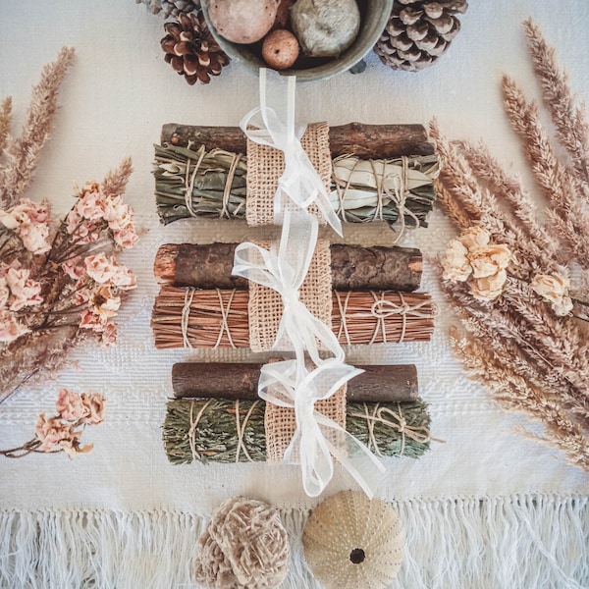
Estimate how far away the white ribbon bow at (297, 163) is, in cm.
34.6
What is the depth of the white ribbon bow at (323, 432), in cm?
35.6
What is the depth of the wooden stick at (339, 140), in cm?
36.3
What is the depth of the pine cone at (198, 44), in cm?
37.6
